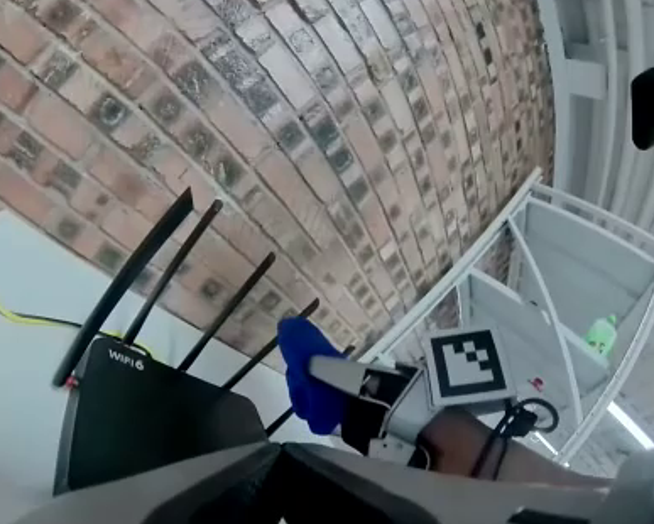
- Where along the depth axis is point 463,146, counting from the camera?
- 0.725 m.
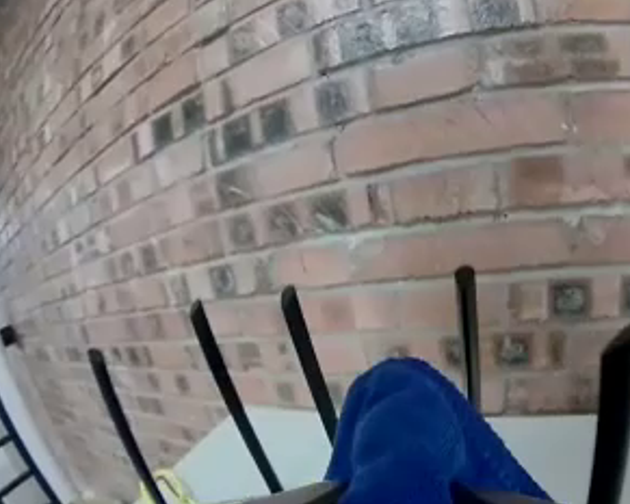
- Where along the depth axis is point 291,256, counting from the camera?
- 0.442 m.
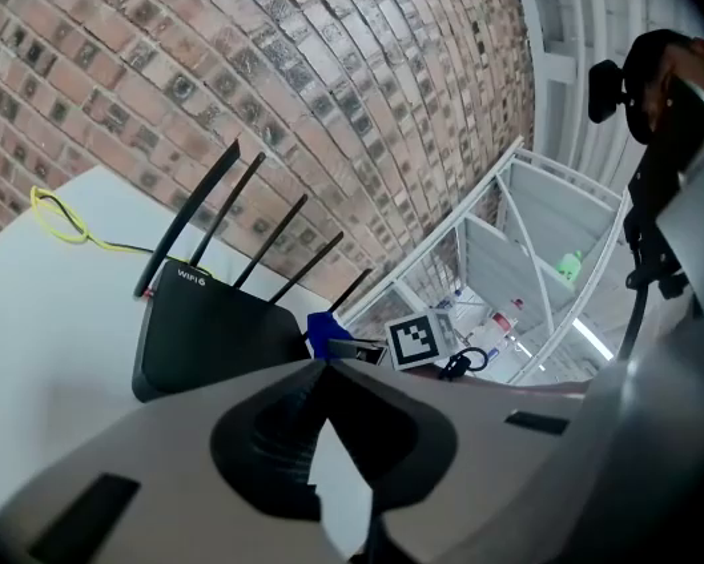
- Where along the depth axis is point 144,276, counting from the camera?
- 0.151 m.
